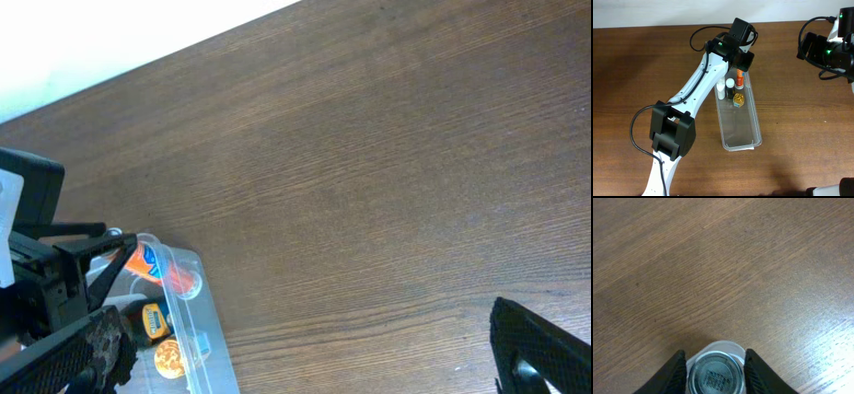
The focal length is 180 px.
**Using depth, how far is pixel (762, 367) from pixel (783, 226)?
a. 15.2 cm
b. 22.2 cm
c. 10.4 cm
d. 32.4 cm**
b

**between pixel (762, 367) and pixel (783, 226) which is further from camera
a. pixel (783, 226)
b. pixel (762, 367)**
a

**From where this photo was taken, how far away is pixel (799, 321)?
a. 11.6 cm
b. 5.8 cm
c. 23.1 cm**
c

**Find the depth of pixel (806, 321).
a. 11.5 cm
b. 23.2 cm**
b

